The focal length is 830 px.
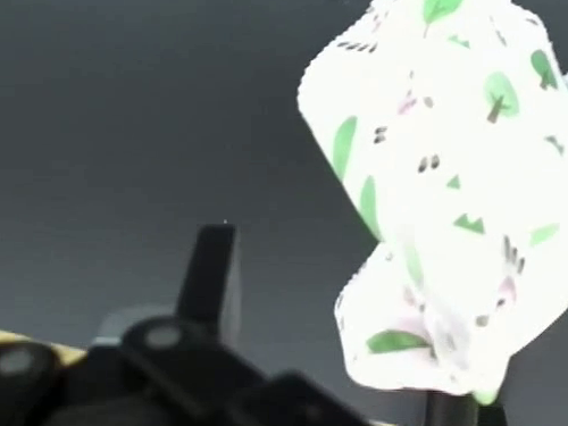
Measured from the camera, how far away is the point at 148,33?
483 millimetres

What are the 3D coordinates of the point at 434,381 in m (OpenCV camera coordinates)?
(0.043, 0.048, 0.240)

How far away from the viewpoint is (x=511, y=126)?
0.670ft

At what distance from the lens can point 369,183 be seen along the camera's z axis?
0.714 ft

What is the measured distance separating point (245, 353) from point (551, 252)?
0.386 m

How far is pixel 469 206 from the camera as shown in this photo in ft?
0.636

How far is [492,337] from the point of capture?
0.190 metres

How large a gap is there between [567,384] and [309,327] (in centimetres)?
18.0

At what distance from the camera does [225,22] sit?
475mm

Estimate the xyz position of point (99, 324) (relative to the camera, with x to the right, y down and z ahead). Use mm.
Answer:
(-127, 76, 583)

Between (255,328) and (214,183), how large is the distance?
0.111 metres

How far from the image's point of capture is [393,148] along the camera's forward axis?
0.214 metres

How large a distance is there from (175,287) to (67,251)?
0.246 feet

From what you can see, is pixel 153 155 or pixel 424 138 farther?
pixel 153 155

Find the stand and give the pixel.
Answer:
(451, 412)

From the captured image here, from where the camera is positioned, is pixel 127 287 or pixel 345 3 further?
pixel 127 287

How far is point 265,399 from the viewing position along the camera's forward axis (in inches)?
3.75

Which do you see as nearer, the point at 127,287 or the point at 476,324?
the point at 476,324
